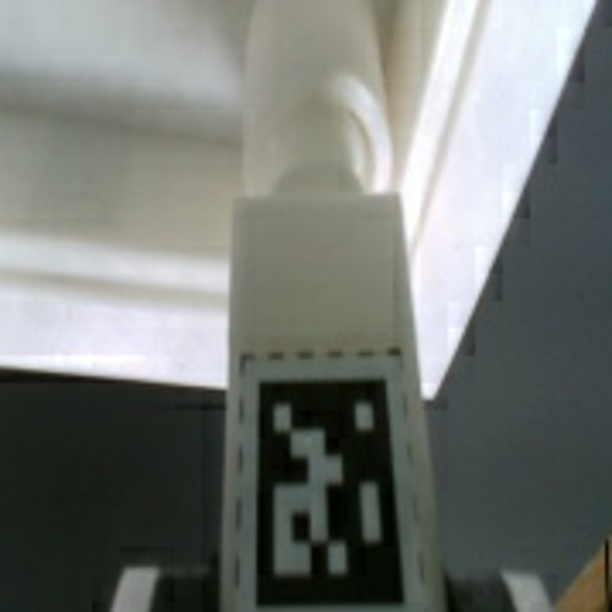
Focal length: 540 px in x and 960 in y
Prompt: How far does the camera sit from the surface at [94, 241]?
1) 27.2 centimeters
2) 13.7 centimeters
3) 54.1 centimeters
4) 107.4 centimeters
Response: 2

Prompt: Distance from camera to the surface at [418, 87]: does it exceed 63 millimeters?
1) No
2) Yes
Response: 2

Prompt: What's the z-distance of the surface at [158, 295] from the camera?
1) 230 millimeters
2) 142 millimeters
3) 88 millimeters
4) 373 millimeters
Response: 2

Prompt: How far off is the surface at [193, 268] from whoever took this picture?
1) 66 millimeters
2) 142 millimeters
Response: 2

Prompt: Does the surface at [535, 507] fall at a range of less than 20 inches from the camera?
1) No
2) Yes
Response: 2

